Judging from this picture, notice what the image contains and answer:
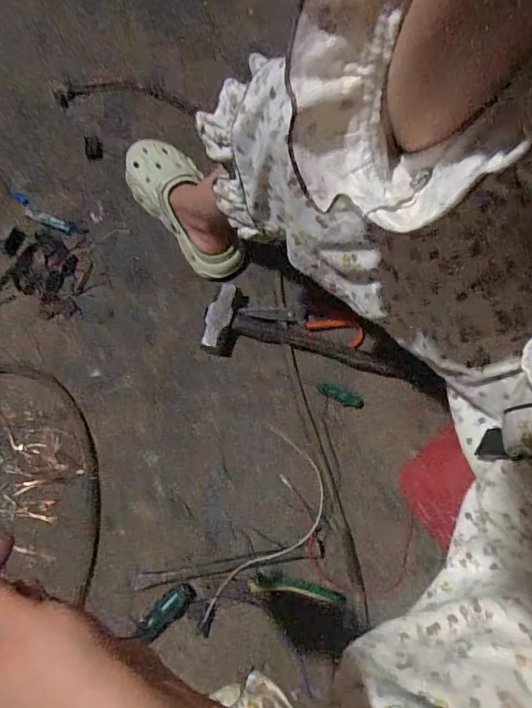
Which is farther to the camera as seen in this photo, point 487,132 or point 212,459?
point 212,459

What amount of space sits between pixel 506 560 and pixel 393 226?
312 millimetres

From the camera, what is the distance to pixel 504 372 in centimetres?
42.4

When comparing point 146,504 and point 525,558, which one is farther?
point 146,504

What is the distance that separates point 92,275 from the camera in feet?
2.513

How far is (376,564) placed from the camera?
26.83 inches

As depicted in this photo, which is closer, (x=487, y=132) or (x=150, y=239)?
(x=487, y=132)

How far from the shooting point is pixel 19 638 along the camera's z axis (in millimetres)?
231

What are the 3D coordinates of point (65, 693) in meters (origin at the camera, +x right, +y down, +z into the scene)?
(-0.091, 0.155, 0.217)

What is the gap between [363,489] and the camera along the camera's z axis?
71.4 cm

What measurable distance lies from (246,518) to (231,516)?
0.075ft

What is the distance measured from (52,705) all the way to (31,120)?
2.641 ft

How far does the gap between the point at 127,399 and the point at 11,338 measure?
0.201 m

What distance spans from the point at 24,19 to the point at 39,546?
731 mm

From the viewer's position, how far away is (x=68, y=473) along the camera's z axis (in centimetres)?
68.6

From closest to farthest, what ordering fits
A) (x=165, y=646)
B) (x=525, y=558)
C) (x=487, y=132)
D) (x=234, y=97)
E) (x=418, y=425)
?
(x=487, y=132) → (x=525, y=558) → (x=234, y=97) → (x=165, y=646) → (x=418, y=425)

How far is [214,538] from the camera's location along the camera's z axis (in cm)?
68.1

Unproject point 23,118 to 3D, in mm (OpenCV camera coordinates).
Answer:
(-381, -370, 749)

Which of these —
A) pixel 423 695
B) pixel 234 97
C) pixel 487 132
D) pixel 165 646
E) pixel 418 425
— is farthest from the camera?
pixel 418 425

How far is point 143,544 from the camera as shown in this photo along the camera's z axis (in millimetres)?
674

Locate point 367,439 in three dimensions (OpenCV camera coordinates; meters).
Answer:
(0.155, 0.131, 0.731)

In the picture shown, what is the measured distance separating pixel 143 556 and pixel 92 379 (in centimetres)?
27.0

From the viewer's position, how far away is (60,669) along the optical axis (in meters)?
0.222
